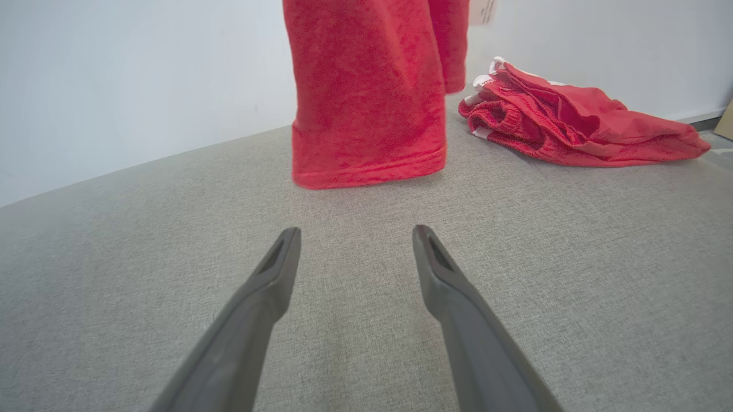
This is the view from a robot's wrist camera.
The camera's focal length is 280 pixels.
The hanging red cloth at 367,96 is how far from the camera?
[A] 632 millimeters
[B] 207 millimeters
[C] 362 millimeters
[B]
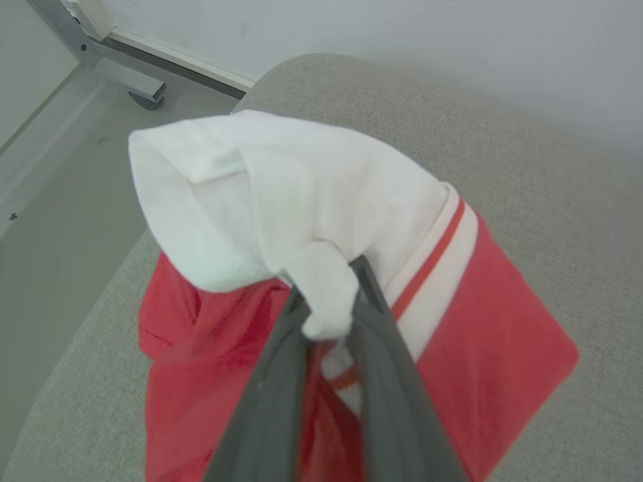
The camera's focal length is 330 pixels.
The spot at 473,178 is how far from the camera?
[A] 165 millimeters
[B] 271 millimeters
[B]
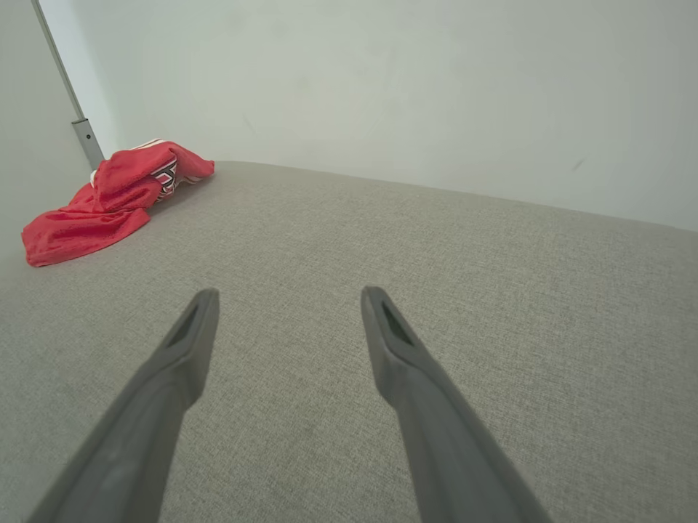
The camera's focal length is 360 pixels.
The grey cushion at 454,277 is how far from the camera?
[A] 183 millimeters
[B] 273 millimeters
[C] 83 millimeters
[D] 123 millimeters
[B]
